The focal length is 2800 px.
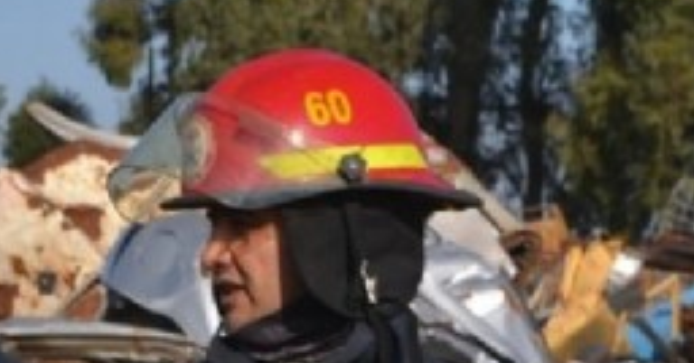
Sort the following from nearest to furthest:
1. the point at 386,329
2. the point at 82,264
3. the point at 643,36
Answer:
the point at 386,329 < the point at 82,264 < the point at 643,36

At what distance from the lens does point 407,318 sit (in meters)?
4.71

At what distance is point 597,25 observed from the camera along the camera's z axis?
3268cm

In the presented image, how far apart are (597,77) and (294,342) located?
26589 mm

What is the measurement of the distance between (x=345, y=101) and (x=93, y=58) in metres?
27.8

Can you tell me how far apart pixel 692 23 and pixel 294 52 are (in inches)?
994

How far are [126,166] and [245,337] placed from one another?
1.65 m

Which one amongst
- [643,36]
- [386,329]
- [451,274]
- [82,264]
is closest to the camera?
[386,329]

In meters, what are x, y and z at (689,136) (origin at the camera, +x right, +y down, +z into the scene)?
(3.69, -0.48, 30.29)

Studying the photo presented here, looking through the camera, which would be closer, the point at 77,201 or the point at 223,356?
the point at 223,356

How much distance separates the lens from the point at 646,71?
30.2 m

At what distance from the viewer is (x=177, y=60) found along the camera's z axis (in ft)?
106

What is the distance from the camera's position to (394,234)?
4.95 m

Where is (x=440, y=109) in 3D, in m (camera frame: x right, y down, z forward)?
(1.14, -0.87, 34.06)

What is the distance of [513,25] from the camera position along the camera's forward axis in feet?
113

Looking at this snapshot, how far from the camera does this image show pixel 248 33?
3137 centimetres

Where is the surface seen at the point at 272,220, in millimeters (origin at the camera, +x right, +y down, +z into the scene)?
(-130, 68, 4867)

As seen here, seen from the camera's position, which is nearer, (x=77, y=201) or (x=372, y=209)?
(x=372, y=209)

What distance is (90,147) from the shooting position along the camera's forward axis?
43.9 ft

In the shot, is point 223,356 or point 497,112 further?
point 497,112

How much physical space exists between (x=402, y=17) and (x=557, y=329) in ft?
59.8

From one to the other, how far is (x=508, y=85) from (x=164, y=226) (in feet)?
83.7

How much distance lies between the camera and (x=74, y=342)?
308 inches
